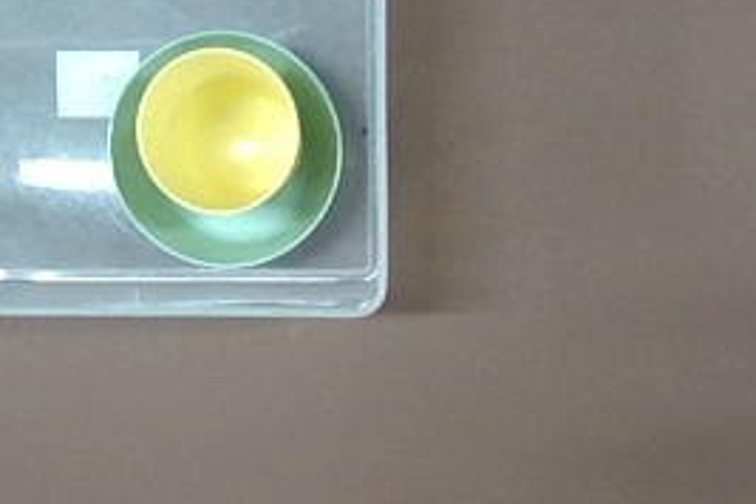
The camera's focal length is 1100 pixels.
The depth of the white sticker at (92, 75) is 59.7 centimetres.
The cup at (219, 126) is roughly 7.9 centimetres across.
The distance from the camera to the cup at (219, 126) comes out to 55.6 centimetres.
